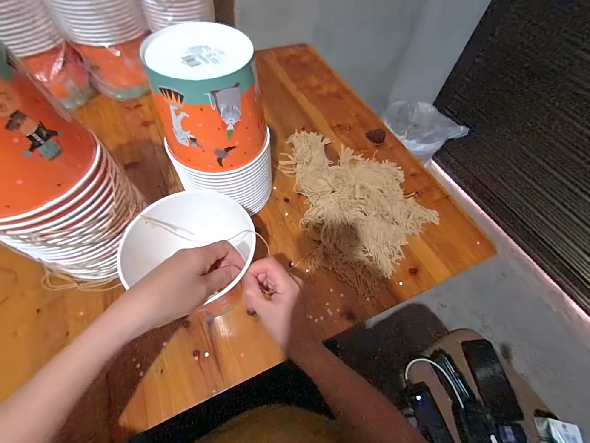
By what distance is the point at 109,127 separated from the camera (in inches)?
23.90

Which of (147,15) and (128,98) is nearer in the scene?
(147,15)

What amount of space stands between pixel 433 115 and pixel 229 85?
3.832 feet

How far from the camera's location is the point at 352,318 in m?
0.420

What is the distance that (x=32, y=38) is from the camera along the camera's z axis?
20.18 inches

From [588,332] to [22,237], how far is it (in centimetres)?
184.1

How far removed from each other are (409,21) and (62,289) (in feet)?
4.376

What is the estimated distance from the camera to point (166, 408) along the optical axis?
0.346m

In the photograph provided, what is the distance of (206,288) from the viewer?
266mm

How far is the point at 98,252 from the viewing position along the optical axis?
15.16 inches

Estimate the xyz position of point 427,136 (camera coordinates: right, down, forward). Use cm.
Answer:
(59.2, -37.7, 115.3)

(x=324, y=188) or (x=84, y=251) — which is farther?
(x=324, y=188)

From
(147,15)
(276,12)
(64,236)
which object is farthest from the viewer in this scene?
(276,12)

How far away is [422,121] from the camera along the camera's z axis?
45.11 inches

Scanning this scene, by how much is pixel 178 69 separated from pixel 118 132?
41.1 centimetres

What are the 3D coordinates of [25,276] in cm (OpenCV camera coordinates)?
(-43.9, 8.9, 42.0)

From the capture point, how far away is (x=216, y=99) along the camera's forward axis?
0.301m

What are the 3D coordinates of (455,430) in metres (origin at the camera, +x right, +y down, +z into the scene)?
(0.357, 0.463, 0.574)

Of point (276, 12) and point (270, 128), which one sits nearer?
point (270, 128)

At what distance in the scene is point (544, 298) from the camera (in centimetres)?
120.9

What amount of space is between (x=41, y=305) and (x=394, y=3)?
1353mm

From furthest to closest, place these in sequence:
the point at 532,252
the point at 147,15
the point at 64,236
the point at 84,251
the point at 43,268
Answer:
the point at 532,252 > the point at 147,15 > the point at 43,268 > the point at 84,251 > the point at 64,236

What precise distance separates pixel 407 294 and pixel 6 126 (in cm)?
54.3
